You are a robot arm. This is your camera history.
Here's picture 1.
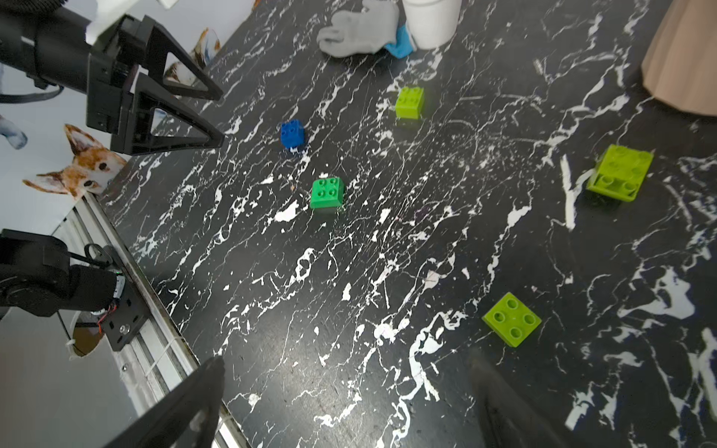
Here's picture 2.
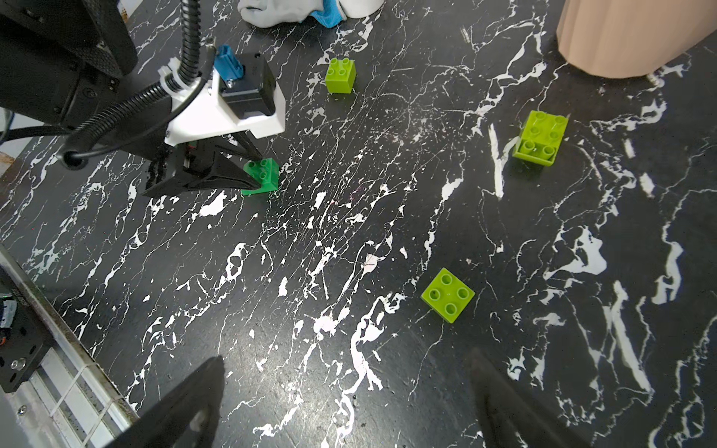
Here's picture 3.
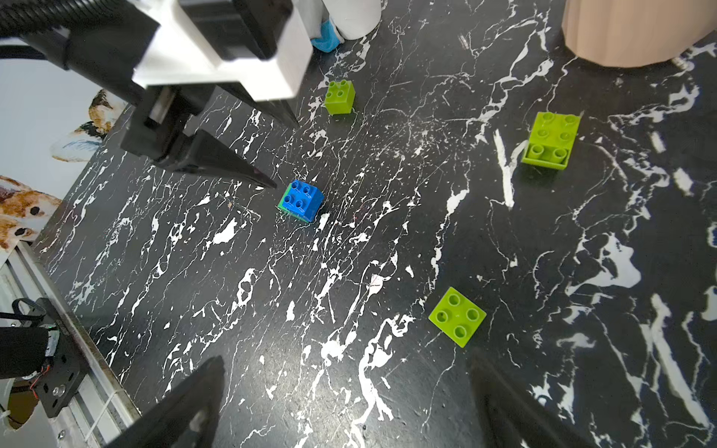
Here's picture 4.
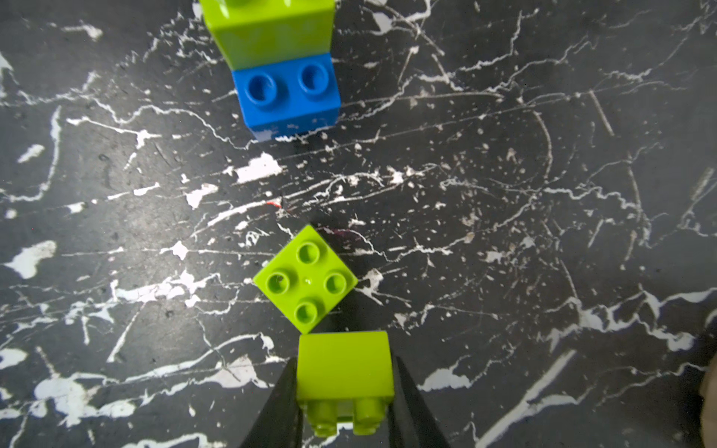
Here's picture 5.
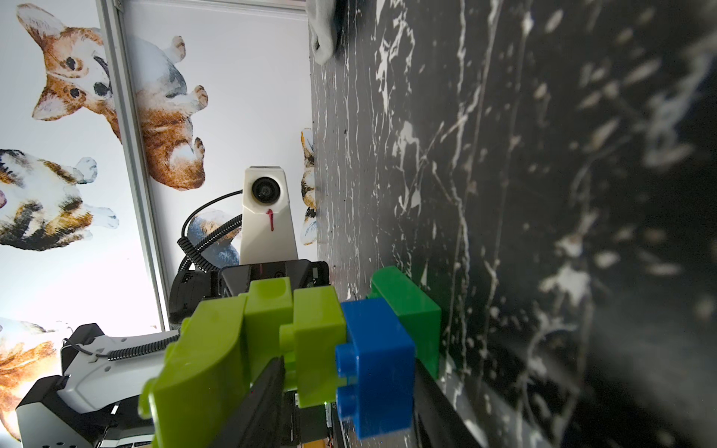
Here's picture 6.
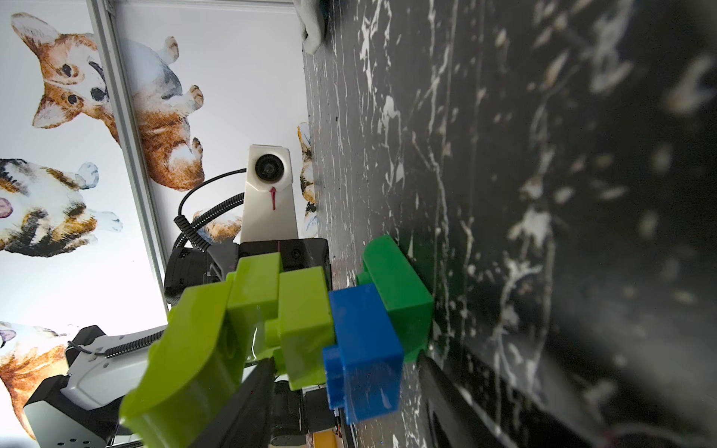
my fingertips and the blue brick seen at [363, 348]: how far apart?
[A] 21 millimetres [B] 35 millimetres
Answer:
A
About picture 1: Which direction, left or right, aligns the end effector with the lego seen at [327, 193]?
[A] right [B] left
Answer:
B
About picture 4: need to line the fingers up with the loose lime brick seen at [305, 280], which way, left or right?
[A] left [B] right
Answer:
A
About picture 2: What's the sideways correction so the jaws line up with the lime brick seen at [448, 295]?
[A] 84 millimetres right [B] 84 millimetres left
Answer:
A
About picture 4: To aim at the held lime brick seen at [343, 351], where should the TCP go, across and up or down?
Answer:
2 millimetres left, then 17 millimetres up
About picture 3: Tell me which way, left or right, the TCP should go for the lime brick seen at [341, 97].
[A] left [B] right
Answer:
A
